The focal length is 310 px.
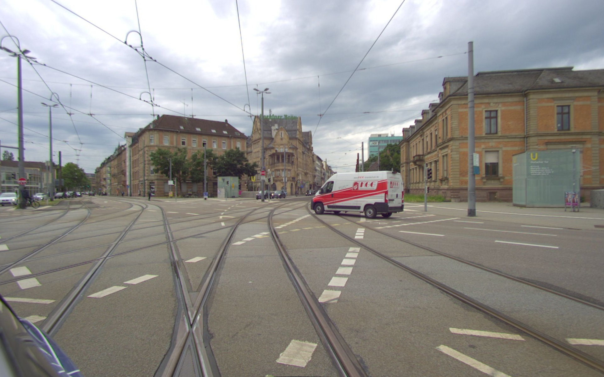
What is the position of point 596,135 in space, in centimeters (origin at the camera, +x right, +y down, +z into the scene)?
(2837, -481, 2974)

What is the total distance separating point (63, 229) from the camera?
1194 cm

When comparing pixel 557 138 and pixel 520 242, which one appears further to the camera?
pixel 557 138

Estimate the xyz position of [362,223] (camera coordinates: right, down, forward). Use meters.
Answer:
(2.66, 1.44, 12.76)

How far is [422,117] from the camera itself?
5039 centimetres

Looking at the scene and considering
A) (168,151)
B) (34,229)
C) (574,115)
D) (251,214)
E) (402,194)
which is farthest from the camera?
(168,151)

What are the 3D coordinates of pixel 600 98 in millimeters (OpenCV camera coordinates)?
(29090, -8340, 30090)

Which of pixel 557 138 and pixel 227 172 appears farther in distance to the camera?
pixel 227 172

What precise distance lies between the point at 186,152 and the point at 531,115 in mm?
56011

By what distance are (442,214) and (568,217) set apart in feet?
19.1

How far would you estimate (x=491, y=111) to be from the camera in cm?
3239

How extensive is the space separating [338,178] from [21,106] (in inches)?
1171

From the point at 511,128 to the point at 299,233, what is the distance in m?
31.4

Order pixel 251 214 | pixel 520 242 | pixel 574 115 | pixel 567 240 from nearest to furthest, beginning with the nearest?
pixel 520 242, pixel 567 240, pixel 251 214, pixel 574 115

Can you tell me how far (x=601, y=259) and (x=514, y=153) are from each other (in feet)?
98.5

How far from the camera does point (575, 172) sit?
19.8 meters

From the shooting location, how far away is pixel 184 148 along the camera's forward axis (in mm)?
69042

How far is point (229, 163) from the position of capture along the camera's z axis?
72632mm

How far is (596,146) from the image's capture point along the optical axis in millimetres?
29727

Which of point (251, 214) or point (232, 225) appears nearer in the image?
point (232, 225)

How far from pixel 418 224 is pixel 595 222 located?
8.65m

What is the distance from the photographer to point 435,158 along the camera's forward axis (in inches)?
1690

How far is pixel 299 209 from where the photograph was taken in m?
21.2
